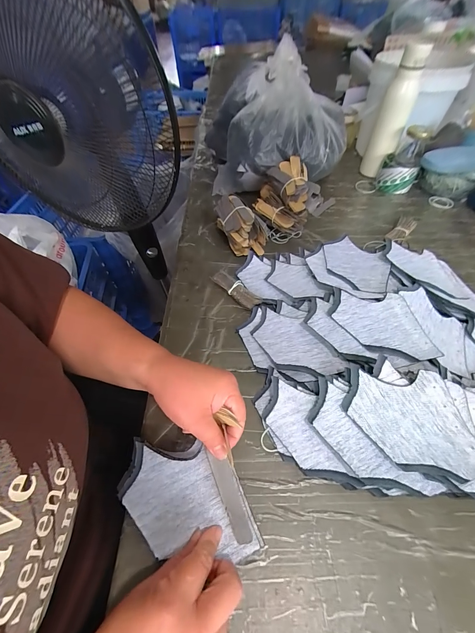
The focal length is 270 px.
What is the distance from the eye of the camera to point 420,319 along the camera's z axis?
0.380 m

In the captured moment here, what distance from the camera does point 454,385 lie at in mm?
296

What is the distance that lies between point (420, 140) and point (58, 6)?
0.653 metres

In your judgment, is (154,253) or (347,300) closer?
(347,300)

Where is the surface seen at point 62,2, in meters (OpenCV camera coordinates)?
(-0.170, -0.305, 0.264)

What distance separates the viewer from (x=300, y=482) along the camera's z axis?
0.949 ft

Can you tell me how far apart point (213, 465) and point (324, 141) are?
1.999ft

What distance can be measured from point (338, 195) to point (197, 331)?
0.494 metres

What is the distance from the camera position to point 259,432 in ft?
1.049

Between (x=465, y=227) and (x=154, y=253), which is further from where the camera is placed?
(x=154, y=253)

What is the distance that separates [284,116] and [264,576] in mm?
723

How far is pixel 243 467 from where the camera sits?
0.297 meters

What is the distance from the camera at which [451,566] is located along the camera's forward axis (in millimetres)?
246

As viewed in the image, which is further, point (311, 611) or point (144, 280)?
point (144, 280)

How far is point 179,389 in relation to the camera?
0.855 ft

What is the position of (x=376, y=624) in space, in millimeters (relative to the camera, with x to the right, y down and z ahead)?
(116, 257, 226)

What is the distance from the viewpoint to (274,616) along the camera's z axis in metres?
0.229

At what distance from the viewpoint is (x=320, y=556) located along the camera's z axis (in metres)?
0.252

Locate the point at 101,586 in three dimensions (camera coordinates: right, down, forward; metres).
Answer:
(-0.139, 0.277, 0.278)

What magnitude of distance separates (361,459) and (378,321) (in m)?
0.178

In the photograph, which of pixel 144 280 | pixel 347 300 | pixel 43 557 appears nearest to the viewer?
pixel 43 557

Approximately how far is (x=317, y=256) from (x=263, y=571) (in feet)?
1.362

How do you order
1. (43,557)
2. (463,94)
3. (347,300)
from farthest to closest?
(463,94) > (347,300) > (43,557)
